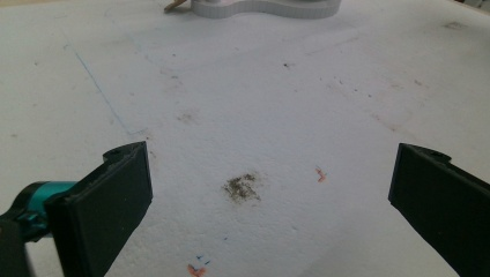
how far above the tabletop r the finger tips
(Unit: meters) 0.050 m
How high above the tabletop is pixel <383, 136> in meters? 0.000 m
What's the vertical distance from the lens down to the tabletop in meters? 0.134 m
